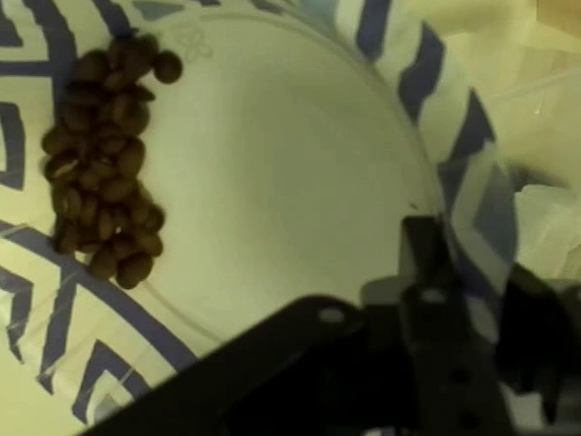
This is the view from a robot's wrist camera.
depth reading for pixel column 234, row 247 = 210 mm
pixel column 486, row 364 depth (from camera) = 101 mm
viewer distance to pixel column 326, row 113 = 176 mm
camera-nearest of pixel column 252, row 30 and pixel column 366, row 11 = Pixel column 366, row 11
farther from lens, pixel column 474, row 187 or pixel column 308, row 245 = Pixel column 308, row 245
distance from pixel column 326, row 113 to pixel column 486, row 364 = 90 mm
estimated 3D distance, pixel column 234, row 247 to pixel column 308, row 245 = 24 mm
